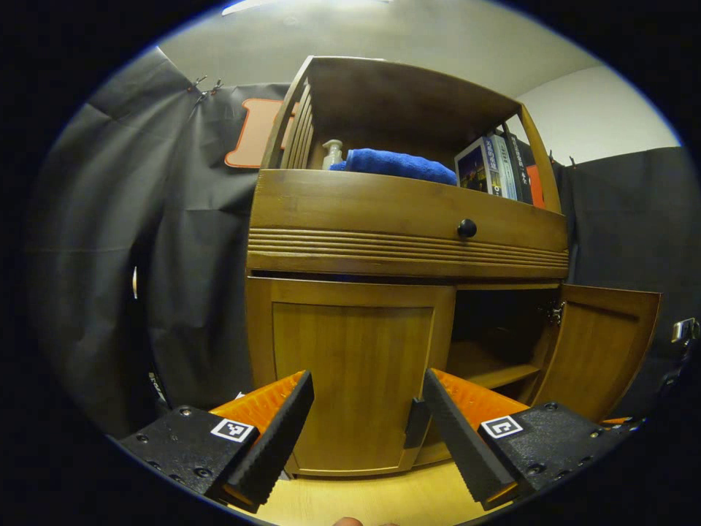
I'd like to know the distance between the blue towel at (399, 164) and the spot at (387, 414).
Answer:
42.1 cm
Order the spot at (256, 223) and the blue towel at (399, 164) by distance to the camera: which is closest?
Answer:
the spot at (256, 223)
Is the spot at (506, 253) less than 20 cm away from where the picture was taken? Yes or no?
Answer:
no
Farther one, the spot at (230, 134) or the spot at (404, 315)?
Answer:
the spot at (230, 134)
Depth-wise, how much farther is the spot at (216, 386) than the spot at (387, 414)?
Answer:
24.5 cm
Estimate depth: the spot at (367, 413).
Answer:
27.9 cm
